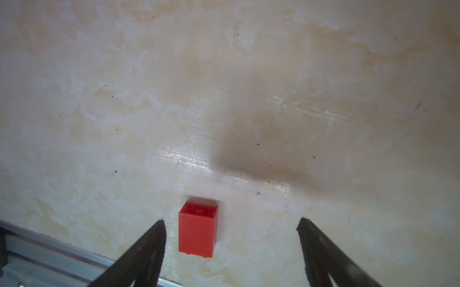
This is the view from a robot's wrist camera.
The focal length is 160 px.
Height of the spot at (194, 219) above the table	16 mm.
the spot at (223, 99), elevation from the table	0 mm.
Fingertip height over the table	50 mm.
